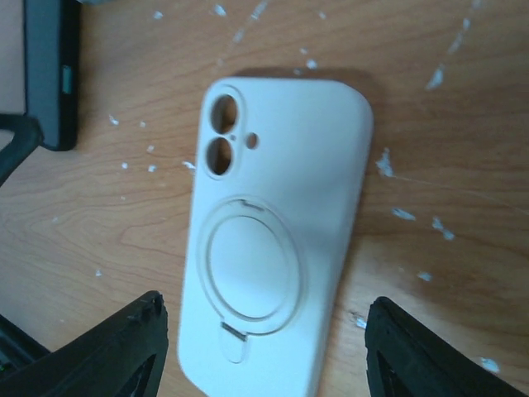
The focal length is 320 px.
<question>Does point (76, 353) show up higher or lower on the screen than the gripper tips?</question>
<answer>lower</answer>
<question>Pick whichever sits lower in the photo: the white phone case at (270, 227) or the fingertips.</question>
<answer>the fingertips</answer>
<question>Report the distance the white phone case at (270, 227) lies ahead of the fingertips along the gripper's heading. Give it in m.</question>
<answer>0.036</answer>
